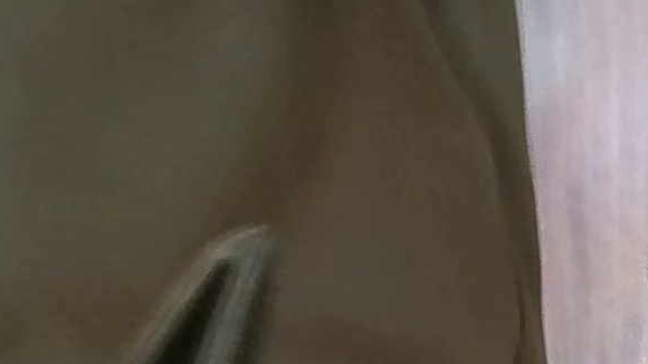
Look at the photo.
The spot at (x=623, y=105) or the spot at (x=35, y=48), farther from camera? Answer: The spot at (x=35, y=48) sits farther back.
Of the two, the spot at (x=136, y=221) and the spot at (x=397, y=83), which one is farther back? Answer: The spot at (x=136, y=221).
How far does the camera sit from the spot at (x=315, y=169)? Answer: Close to 18.8cm.
